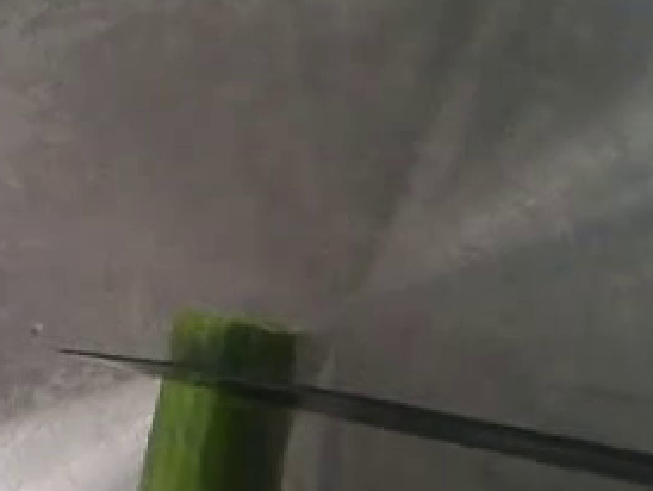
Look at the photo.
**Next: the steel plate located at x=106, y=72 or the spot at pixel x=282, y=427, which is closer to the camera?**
the spot at pixel x=282, y=427

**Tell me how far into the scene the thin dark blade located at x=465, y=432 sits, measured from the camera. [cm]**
24.2 cm

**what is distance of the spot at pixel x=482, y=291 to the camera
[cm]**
25.1 cm

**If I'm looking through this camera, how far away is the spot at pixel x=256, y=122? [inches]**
10.1 in

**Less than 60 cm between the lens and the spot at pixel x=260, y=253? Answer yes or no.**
yes

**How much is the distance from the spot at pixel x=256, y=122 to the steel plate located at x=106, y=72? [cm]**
3.5 cm

